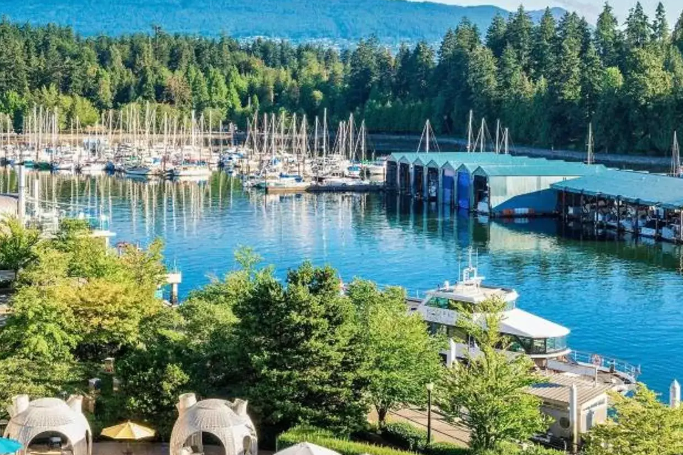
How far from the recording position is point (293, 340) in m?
38.9

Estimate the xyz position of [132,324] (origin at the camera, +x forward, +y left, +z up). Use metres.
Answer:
(45.33, 6.95, -3.21)

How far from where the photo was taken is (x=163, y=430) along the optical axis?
39723mm

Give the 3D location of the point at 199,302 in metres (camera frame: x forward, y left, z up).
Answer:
(46.33, 4.80, -2.53)

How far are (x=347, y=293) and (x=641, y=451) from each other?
17.0 m

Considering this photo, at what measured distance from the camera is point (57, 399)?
37632mm

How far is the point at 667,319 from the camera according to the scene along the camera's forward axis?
252 feet

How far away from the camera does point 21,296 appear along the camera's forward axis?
149 ft

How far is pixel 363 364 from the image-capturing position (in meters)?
39.0

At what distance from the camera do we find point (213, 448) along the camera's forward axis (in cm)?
3950

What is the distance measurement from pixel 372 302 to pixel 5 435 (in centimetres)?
1349

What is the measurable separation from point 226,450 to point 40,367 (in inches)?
258

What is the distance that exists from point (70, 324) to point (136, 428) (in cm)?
776

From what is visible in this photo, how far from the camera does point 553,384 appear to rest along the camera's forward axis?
48800 millimetres

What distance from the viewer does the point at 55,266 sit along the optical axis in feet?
178

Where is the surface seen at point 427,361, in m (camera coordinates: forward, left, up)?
(41.39, -2.56, -4.05)

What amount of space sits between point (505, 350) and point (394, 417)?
16.4 feet

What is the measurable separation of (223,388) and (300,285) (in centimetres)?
392
